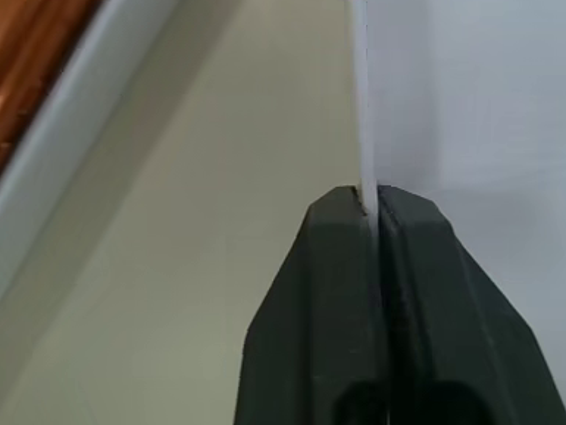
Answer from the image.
does the camera sit more than 0.066 meters from pixel [8, 327]
yes

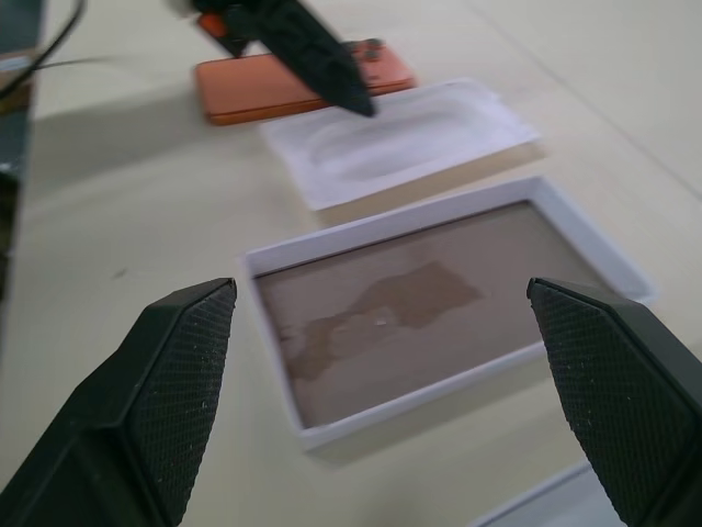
does the camera sit more than 0.53 meters from pixel [414, 201]
no

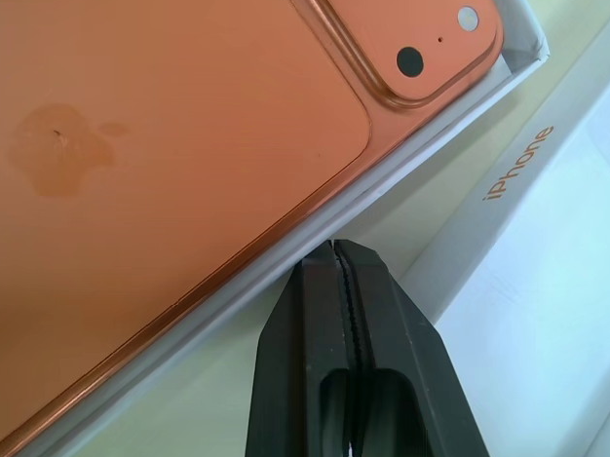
does the camera sit more than 0.05 meters from pixel [386, 244]
yes

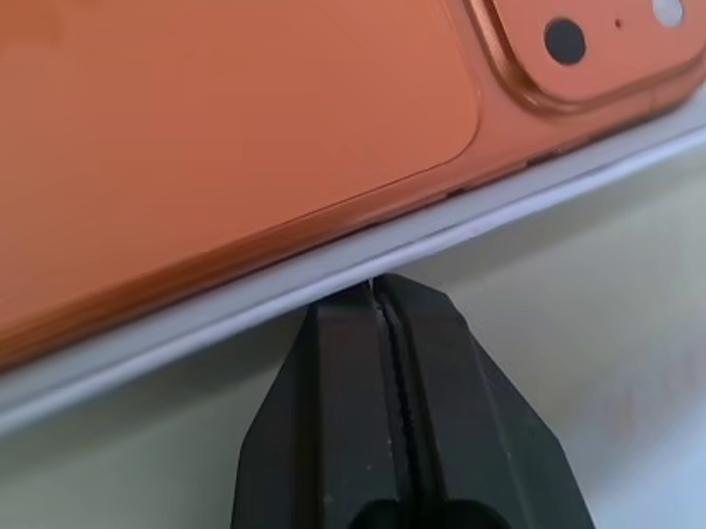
does the camera sit more than 0.26 meters from pixel [674, 262]
no

